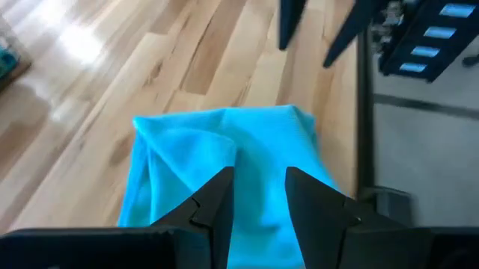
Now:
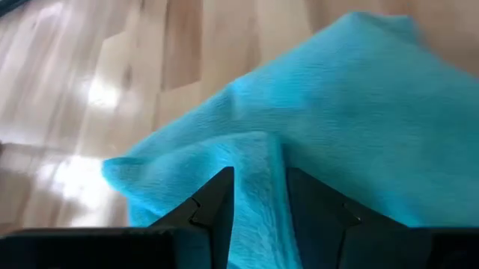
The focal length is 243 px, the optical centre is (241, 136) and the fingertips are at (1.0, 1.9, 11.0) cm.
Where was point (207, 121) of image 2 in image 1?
[205, 121]
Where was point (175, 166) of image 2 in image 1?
[180, 138]
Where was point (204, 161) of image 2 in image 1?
[198, 139]
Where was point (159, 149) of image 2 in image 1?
[172, 123]
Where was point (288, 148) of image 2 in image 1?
[239, 153]
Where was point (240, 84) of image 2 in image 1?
[229, 111]
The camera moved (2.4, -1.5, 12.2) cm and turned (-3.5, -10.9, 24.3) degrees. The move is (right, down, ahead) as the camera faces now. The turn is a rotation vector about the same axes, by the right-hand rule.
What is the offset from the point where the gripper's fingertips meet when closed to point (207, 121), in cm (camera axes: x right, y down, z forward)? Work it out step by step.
Match in image 1: (205, 121)
Lens distortion: small
Corrected for the turn = (205, 121) rotated by (3.5, 10.9, -24.3) degrees = (244, 113)
Disparity in x = 244 - 207 = 37 px
Pixels from centre = 244 - 241 = 3 px
Depth = (focal length * move right - pixels from centre * move ahead) / disparity = (243 * 2.4 - 3 * 12.2) / 37 = (583.2 - 36.6) / 37 = 546.6 / 37 = 14.8 cm
Right of the camera = (x - centre x) * depth / focal length = (207 - 241) * 14.8 / 243 = -2.1 cm
Down from the camera = (y - centre y) * depth / focal length = (121 - 136) * 14.8 / 243 = -0.9 cm
From the fingertips = (right, down, depth) - fingertips = (-2.1, -0.9, 14.8) - (1.0, 1.9, 11.0) = (-3.1, -2.8, 3.8) cm
Would the fingertips close on that exact spot? no
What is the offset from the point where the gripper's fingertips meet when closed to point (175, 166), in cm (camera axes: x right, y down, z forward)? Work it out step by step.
Match in image 1: (180, 138)
Lens distortion: small
Corrected for the turn = (180, 138) rotated by (3.5, 10.9, -24.3) degrees = (229, 138)
Disparity in x = 229 - 175 = 54 px
Pixels from centre = 229 - 241 = -12 px
Depth = (focal length * move right - pixels from centre * move ahead) / disparity = (243 * 2.4 - (-12) * 12.2) / 54 = (583.2 - (-146.4)) / 54 = 729.6 / 54 = 13.5 cm
Right of the camera = (x - centre x) * depth / focal length = (175 - 241) * 13.5 / 243 = -3.7 cm
Down from the camera = (y - centre y) * depth / focal length = (166 - 136) * 13.5 / 243 = 1.7 cm
From the fingertips = (right, down, depth) - fingertips = (-3.7, 1.7, 13.5) - (1.0, 1.9, 11.0) = (-4.7, -0.2, 2.5) cm
Would the fingertips close on that exact spot? no
